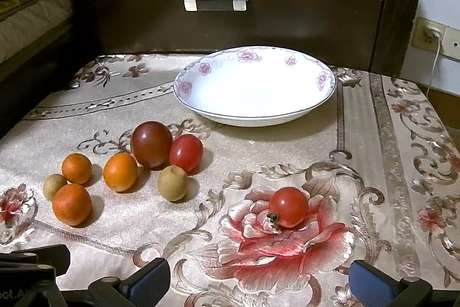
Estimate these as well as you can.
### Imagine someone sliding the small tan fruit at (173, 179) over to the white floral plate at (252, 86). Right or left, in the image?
right

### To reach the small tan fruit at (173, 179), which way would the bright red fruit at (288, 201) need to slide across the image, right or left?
left

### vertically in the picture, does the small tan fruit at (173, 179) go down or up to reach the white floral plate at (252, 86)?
up

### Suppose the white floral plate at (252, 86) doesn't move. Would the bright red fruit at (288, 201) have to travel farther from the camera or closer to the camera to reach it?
farther

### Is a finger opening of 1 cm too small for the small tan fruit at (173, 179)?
yes

